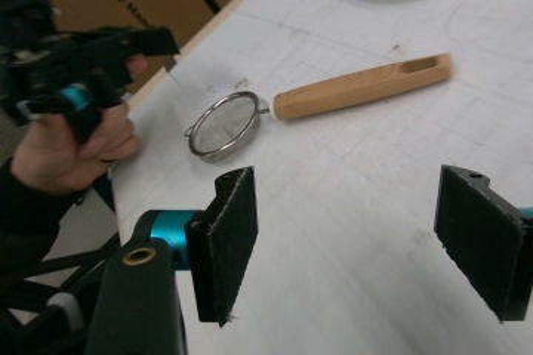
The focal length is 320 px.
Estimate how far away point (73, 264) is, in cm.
147.2
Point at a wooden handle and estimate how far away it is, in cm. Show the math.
Position in the image: (363, 86)
Endpoints: (274, 109), (451, 64)
Apparent size = sqrt((451 - 274)^2 + (109 - 64)^2) = 183 px
Actual size ≈ 11.8 cm
Distance from the camera = focal length * actual size / apparent size = 320 * 11.8 / 183 = 20.6 cm
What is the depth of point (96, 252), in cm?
150.8
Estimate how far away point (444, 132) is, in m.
0.173
